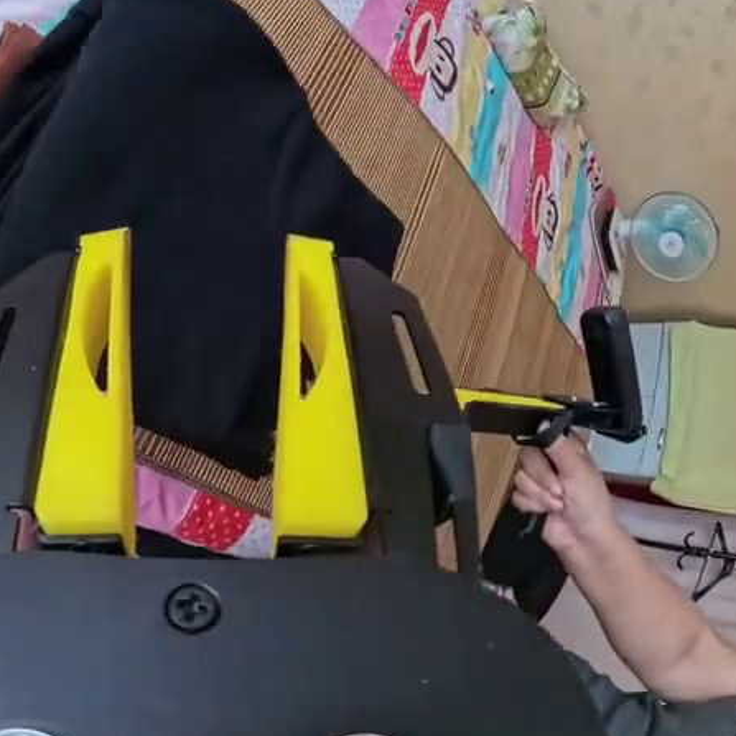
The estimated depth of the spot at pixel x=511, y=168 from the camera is 137.5 centimeters.
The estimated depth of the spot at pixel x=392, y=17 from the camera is 89.8 centimeters.
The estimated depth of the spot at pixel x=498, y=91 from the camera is 129.1 centimeters.
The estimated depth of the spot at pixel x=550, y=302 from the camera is 158.2 centimeters.
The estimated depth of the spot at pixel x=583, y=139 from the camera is 179.5 centimeters.
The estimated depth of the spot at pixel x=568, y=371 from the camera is 173.4 centimeters.
